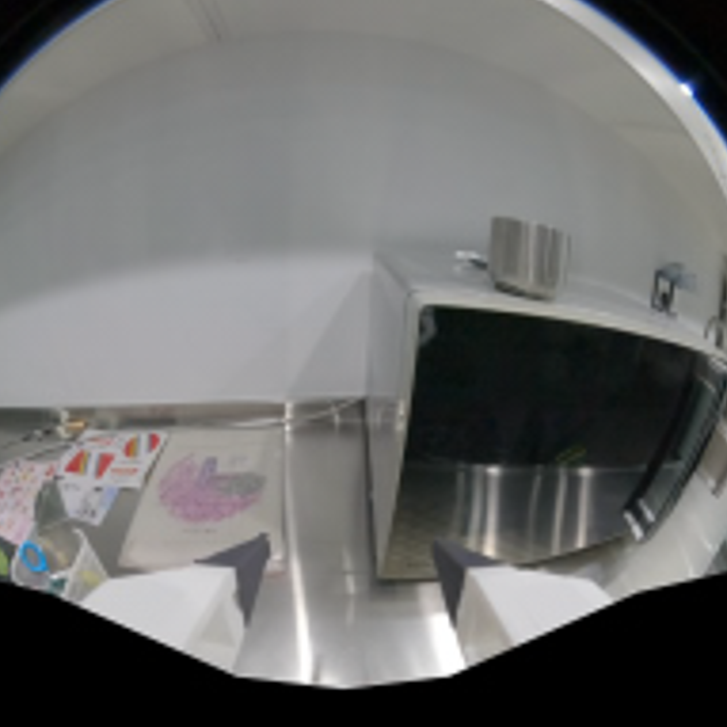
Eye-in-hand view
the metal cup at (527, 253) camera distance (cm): 19.1
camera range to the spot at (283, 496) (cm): 41.7
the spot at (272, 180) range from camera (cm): 44.6
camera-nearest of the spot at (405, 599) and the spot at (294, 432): spot at (405, 599)
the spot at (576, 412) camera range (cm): 30.3
